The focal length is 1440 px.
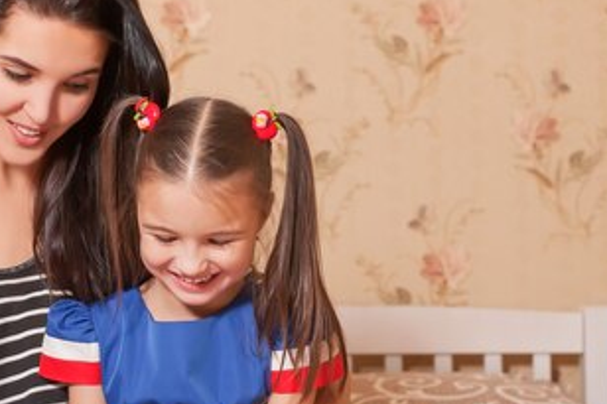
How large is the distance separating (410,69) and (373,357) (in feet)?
1.98

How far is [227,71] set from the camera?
2.98m

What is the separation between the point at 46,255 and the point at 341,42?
55.2 inches

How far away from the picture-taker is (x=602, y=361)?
3.00m

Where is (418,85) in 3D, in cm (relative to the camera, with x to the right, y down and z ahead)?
(24, -24, 304)

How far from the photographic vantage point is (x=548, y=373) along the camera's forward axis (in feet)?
9.85

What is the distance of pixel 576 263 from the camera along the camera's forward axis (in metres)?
3.09

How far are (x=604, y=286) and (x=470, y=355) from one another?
32cm

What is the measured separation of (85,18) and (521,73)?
1.59 m

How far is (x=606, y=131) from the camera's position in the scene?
3084 millimetres

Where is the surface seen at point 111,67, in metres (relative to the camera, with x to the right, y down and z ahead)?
(-0.23, -0.16, 1.73)

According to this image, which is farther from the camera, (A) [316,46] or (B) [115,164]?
(A) [316,46]

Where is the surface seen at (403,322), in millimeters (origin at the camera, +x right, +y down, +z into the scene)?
(203, 246, 2967)

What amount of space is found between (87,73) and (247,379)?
15.7 inches

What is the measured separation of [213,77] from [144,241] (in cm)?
140

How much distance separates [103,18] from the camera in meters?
1.66

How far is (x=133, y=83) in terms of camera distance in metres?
1.73

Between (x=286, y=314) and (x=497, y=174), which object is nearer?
(x=286, y=314)

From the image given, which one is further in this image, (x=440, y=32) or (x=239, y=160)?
(x=440, y=32)

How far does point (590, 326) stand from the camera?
3.00 metres

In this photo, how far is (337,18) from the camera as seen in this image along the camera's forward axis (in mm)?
3012
